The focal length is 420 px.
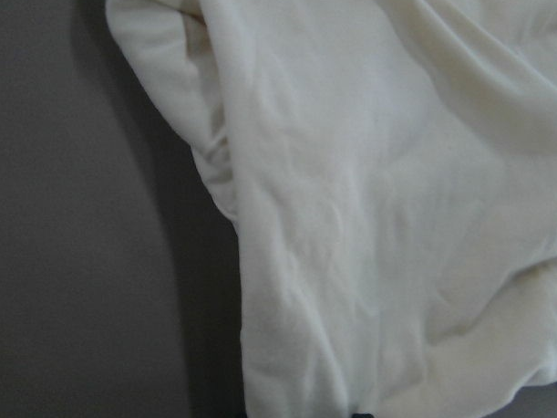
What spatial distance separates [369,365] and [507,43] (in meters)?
0.157

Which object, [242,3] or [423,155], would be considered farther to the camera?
[423,155]

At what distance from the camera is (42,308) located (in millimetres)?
134

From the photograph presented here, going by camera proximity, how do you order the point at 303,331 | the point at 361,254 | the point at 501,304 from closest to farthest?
the point at 303,331 → the point at 361,254 → the point at 501,304

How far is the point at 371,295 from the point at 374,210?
32mm

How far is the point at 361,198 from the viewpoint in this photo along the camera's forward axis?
0.160m

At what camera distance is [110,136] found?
0.148 meters

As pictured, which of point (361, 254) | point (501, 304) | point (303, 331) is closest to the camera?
point (303, 331)

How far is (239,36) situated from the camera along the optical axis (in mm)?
148

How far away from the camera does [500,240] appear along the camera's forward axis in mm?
182

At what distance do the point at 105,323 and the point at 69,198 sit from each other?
1.70 inches

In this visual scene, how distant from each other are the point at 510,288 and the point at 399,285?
0.055m

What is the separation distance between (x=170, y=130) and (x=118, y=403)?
0.311ft

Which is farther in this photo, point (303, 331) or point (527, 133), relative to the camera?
point (527, 133)

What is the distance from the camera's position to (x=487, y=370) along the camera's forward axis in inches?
6.51

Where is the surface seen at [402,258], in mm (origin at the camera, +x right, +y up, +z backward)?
(49, -20, -168)

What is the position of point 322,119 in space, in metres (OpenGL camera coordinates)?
(0.016, 0.033, -0.156)

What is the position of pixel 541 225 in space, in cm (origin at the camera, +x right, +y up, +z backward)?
(11.5, -0.7, -18.6)

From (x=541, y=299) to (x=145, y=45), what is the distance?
0.188 metres

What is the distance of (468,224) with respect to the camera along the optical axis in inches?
7.09

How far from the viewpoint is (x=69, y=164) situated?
0.143m

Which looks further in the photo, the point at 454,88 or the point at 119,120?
the point at 454,88

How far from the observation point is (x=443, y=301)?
17.2 centimetres
